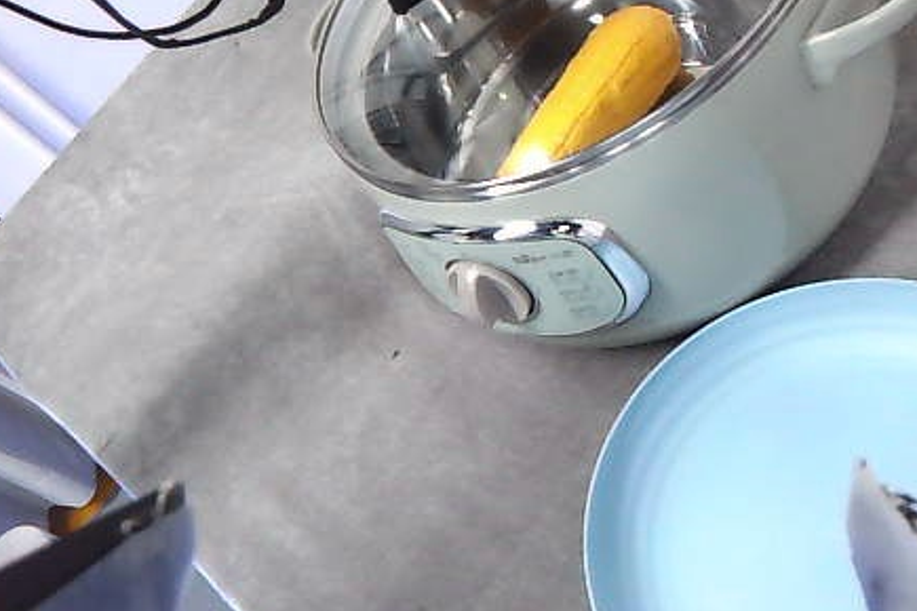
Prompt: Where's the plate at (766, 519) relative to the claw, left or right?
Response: Right.

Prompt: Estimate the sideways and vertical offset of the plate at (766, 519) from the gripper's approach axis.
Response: Right: 9.5 centimetres, down: 13.7 centimetres.

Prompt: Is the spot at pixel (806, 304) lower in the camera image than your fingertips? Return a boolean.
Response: False.

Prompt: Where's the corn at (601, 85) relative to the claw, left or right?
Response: Right.

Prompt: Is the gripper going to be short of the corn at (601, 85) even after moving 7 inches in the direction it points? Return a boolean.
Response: True

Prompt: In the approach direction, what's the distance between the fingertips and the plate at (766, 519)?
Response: Roughly 21.1 centimetres.

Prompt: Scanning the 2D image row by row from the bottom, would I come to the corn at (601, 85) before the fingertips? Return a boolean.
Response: False.

